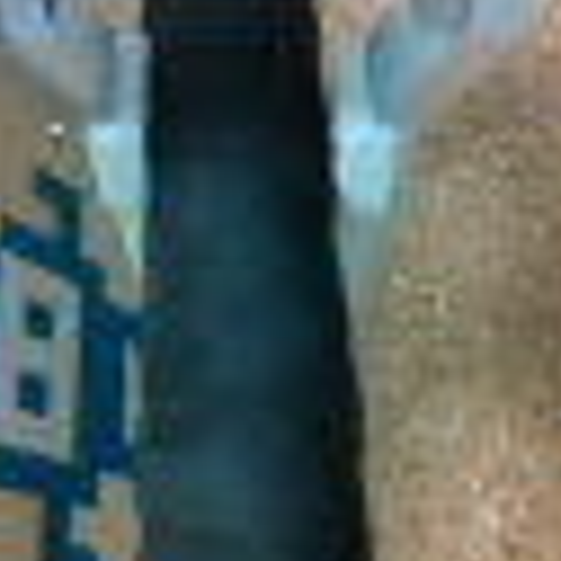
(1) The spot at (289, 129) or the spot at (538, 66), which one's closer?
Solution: The spot at (289, 129).
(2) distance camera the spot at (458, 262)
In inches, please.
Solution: 10.5 in.
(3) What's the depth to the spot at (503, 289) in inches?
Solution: 10.2 in.
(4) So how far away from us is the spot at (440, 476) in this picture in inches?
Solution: 9.9 in.
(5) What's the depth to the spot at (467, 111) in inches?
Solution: 10.9 in.
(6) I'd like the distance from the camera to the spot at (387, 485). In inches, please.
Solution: 10.0 in.
